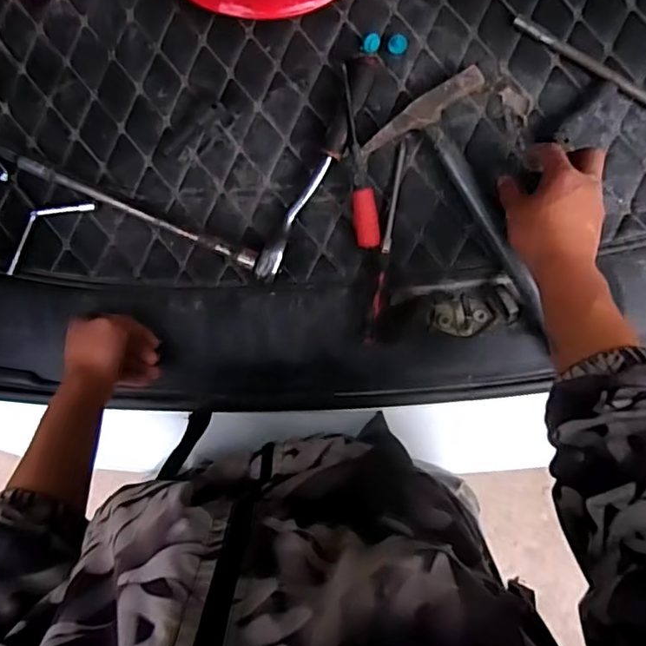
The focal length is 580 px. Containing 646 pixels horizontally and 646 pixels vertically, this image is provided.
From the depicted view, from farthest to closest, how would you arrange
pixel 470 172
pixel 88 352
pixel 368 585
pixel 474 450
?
pixel 474 450, pixel 470 172, pixel 88 352, pixel 368 585

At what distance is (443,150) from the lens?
0.570m

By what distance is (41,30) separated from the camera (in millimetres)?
569

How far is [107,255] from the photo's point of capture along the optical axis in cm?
59.6

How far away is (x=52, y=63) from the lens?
573 mm

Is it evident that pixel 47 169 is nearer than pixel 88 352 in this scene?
No

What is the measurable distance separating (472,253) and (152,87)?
1.226 ft

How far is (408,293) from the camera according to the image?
620 mm

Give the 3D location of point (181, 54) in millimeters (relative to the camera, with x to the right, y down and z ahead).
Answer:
(-150, -282, 581)

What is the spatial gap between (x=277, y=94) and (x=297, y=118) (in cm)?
3.3

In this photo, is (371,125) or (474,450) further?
(474,450)

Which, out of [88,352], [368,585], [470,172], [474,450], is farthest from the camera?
[474,450]

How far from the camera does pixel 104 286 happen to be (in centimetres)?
59.8

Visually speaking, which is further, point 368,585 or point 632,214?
point 632,214

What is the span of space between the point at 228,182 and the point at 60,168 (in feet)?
0.590

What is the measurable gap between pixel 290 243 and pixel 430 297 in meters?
0.156

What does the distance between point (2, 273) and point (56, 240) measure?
65 millimetres

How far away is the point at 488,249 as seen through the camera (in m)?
0.586

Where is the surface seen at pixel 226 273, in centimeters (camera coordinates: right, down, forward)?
(-10.4, -5.2, 59.8)

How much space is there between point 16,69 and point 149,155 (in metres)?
0.166

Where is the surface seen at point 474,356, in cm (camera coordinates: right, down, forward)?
(15.3, 3.3, 60.9)

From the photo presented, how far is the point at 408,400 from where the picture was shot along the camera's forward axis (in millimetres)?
623

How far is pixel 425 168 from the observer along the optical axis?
23.05 inches
